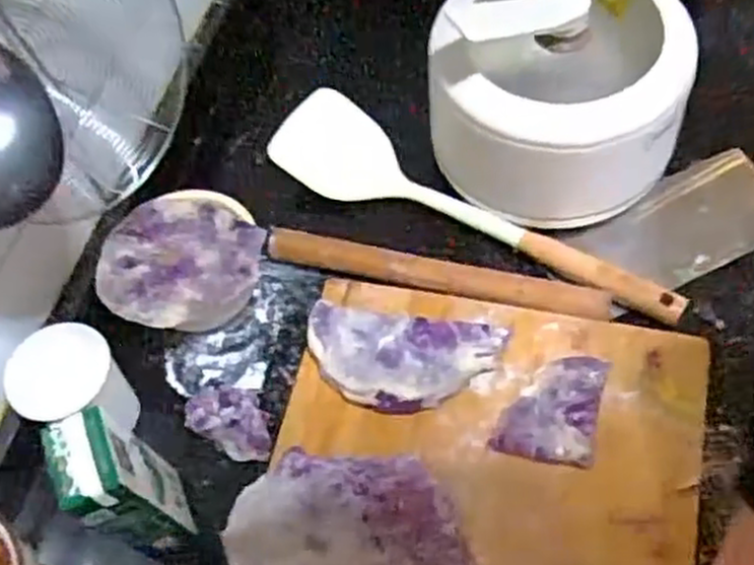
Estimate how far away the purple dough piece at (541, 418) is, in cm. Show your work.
Endpoints: (571, 356), (551, 464)
Physical size ≈ 7.9 cm
Size in the image = √((571 - 551)² + (464 - 356)²) = 110 px
Focal length ≈ 790 px
Distance = focal length × physical size / size in the image = 790 × 7.9 / 110 = 56.7 cm
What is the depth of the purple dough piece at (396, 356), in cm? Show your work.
Endpoints: (307, 332), (500, 359)
Physical size ≈ 14.6 cm
Size in the image = √((500 - 307)² + (359 - 332)²) = 195 px
Distance = focal length × physical size / size in the image = 790 × 14.6 / 195 = 59.1 cm
